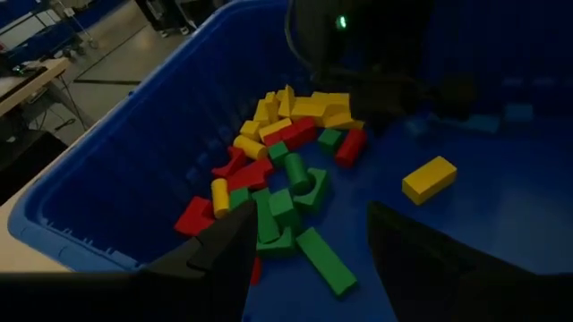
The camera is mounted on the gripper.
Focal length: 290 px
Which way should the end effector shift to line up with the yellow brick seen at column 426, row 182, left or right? right
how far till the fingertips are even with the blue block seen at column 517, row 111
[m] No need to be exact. 0.30
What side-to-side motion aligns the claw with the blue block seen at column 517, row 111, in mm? right 302
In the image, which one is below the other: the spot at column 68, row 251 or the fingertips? the spot at column 68, row 251
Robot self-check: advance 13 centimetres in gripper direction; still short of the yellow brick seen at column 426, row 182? yes
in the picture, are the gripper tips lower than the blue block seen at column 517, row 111 yes
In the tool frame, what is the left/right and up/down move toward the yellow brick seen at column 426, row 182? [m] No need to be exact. right 0.17, then down 0.10
